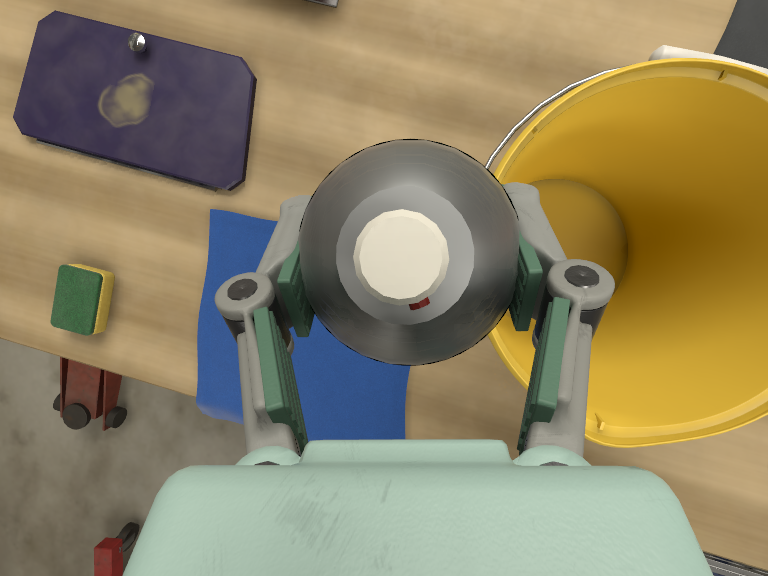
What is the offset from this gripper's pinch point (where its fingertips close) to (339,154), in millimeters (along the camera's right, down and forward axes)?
(-71, -171, 429)

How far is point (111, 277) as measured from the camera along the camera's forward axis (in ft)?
1.969

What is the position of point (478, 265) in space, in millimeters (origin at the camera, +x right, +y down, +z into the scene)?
(23, -5, 97)

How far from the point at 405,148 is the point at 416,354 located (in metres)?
0.054

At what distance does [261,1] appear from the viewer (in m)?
0.554

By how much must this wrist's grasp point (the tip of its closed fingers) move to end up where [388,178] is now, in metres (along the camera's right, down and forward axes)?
(-0.007, -0.010, -0.037)

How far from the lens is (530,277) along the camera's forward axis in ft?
0.336

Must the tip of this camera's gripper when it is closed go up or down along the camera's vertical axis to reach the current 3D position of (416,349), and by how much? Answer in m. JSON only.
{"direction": "down", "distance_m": 0.033}

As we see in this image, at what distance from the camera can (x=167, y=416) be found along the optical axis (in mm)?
1604

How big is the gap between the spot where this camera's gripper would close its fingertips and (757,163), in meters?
0.370

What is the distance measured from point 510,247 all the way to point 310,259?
5.2 centimetres

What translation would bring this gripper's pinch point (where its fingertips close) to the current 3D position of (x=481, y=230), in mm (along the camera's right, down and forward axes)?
(16, 3, -38)

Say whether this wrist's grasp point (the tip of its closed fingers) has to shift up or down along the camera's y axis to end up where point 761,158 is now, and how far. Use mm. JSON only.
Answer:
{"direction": "up", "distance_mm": 89}

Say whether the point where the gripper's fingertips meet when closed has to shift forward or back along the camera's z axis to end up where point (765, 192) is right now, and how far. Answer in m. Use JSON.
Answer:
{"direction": "forward", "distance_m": 0.204}

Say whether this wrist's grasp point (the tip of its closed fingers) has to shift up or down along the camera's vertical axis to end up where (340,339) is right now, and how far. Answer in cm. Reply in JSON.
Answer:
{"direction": "down", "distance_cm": 3.2}

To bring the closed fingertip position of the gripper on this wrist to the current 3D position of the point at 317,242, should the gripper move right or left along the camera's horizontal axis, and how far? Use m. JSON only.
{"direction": "left", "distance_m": 0.025}

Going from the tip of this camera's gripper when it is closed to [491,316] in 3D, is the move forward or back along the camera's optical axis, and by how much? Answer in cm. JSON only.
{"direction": "back", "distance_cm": 3.0}

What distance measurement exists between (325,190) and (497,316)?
58 millimetres

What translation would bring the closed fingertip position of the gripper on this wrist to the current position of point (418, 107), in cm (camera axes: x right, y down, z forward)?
(3.9, -23.1, 41.4)

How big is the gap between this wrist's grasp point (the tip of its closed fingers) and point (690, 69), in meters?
0.297
